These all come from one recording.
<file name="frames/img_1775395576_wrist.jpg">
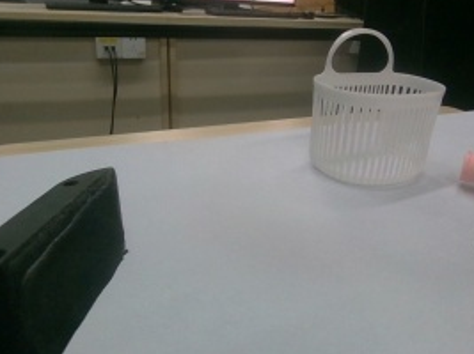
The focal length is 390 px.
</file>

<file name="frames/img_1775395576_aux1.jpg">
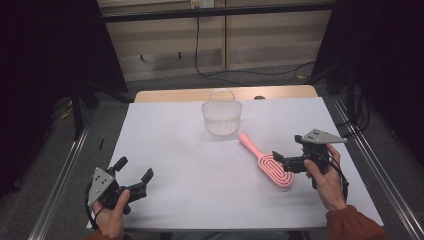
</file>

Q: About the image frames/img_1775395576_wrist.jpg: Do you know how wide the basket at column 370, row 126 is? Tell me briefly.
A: Maybe 12.4 cm.
